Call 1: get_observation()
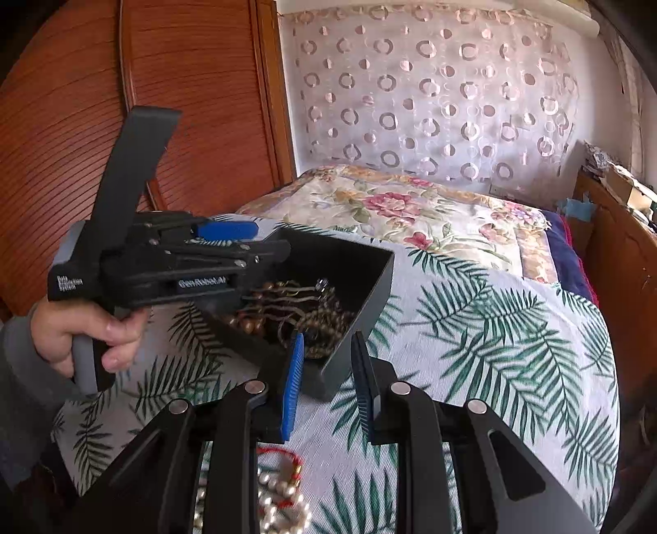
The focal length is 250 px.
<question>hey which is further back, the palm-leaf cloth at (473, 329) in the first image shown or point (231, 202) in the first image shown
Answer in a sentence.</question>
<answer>Point (231, 202) in the first image shown is farther.</answer>
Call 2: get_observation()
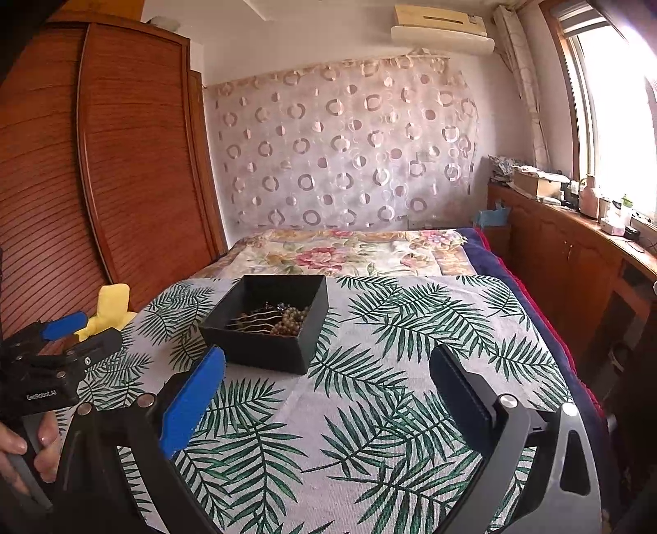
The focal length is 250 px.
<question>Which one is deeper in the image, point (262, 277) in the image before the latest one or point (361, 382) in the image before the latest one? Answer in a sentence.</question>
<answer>Point (262, 277) in the image before the latest one is further away.</answer>
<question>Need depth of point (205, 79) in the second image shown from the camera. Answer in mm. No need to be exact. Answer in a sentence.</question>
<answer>That's 1680mm.</answer>
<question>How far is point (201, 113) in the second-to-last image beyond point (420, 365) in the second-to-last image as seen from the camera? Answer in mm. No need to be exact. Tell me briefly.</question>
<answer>Around 594mm, I think.</answer>
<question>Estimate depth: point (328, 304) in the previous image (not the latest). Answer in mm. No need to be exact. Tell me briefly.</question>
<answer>Somewhere near 224mm.</answer>
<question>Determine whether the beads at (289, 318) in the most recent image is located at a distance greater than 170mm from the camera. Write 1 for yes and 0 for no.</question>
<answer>1</answer>
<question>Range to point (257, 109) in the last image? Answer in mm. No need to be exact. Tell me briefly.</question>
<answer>Estimated at 1811mm.</answer>
